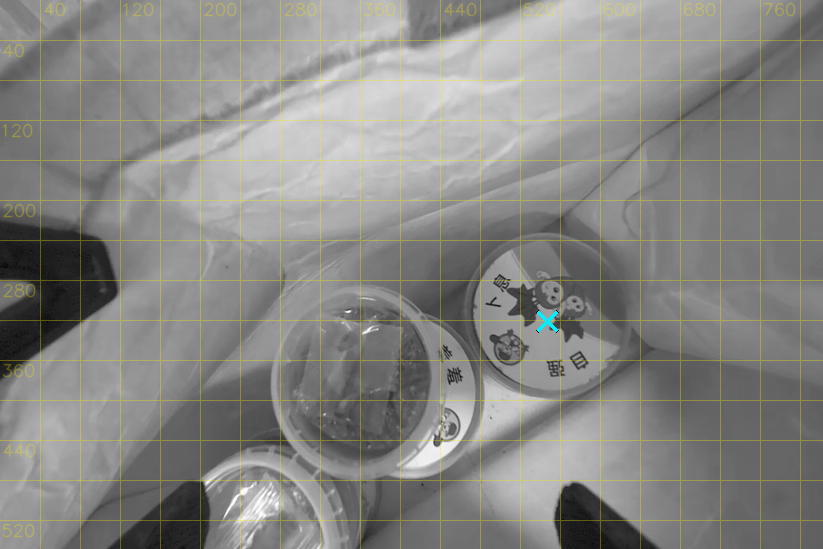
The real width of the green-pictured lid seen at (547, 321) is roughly 8 cm.
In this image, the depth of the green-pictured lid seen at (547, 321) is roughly 19 cm.
